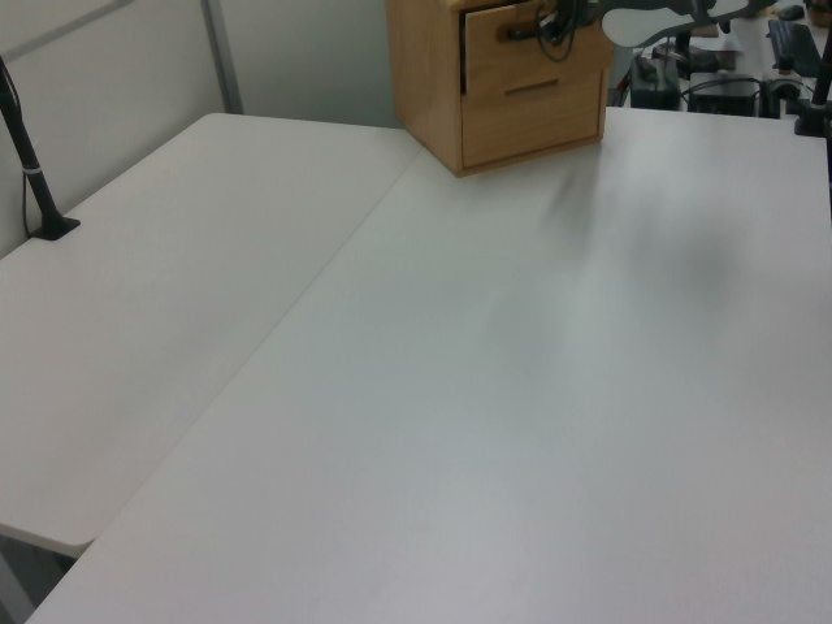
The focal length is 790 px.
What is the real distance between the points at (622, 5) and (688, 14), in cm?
9.3
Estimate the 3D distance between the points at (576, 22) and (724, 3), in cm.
37.4
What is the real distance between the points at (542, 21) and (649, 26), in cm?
27.4
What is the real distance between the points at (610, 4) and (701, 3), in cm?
13.1
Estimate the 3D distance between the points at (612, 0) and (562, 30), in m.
0.259
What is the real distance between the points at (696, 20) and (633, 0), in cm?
8.9
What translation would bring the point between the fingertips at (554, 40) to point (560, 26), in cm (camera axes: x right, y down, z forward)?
-0.1, -0.1, -7.0
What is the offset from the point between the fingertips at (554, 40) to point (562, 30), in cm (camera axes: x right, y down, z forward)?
0.1, 0.6, -7.1
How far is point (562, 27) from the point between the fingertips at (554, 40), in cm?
7.3
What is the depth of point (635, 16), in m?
1.097
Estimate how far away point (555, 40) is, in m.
1.413
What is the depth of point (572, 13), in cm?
129.2
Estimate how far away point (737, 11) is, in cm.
102.2
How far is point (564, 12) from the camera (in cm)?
129.9
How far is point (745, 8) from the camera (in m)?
1.014
